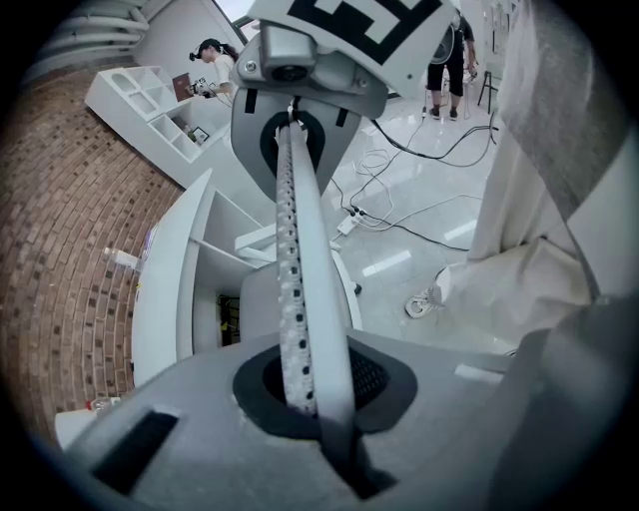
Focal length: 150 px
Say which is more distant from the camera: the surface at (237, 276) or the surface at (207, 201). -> surface at (237, 276)
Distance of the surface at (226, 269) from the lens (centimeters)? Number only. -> 67.4
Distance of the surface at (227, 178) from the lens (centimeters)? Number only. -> 114.8
